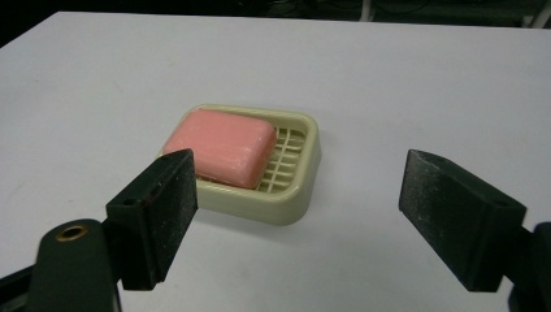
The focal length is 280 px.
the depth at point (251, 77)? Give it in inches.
12.7 in.

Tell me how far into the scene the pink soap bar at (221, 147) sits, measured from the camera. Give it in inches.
8.0 in.

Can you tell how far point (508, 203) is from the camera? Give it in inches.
2.6 in.

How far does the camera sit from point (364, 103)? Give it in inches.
10.7 in.

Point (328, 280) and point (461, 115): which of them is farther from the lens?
Point (461, 115).

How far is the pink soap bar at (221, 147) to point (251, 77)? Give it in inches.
5.8 in.

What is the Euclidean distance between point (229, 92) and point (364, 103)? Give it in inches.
5.7 in.

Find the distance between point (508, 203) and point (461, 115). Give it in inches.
8.4 in.

